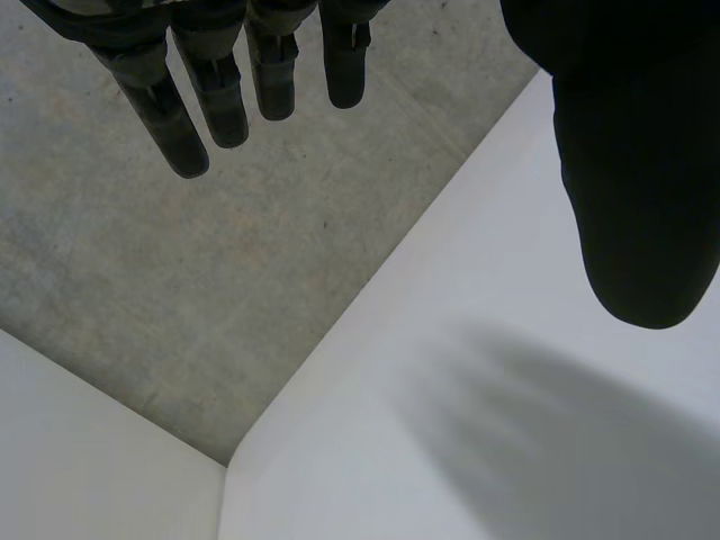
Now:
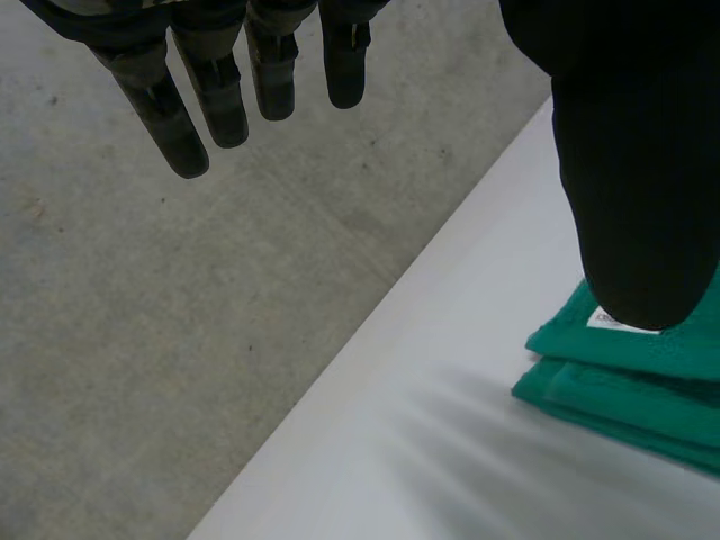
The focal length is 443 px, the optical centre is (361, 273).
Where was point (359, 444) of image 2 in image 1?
[449, 293]
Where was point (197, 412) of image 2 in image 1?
[278, 285]
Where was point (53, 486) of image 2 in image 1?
[159, 347]
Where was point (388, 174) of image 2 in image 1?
[460, 42]
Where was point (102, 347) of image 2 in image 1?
[188, 222]
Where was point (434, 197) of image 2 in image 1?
[509, 66]
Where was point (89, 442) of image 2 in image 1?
[185, 310]
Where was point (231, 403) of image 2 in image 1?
[309, 277]
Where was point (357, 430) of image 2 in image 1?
[444, 283]
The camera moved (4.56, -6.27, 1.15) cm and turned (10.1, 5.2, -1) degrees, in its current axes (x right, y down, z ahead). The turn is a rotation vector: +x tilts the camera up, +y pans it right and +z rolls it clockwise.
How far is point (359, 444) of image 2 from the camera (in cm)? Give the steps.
Match in image 1: (449, 293)
Lens distortion: small
With the camera's turn undone = (449, 293) rotated by (-10.1, -5.2, 1) degrees = (408, 373)
Disparity in y = 373 − 444 = -71 px
Pixels from centre = 373 − 273 = 100 px
Depth = (focal length × move down − pixels from centre × move ahead) / disparity = (443 × (-6.27) − 100 × 1.15) / (-71) = (-2777.61 − 115) / (-71) = -2892.61 / (-71) = 40.7 cm
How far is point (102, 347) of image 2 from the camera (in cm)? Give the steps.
Match in image 1: (188, 222)
Lens distortion: small
With the camera's turn undone = (188, 222) rotated by (-10.1, -5.2, 1) degrees = (141, 296)
Disparity in y = 296 − 347 = -51 px
Pixels from centre = 296 − 273 = 23 px
Depth = (focal length × move down − pixels from centre × move ahead) / disparity = (443 × (-6.27) − 23 × 1.15) / (-51) = (-2777.61 − 26.45) / (-51) = -2804.06 / (-51) = 55.0 cm
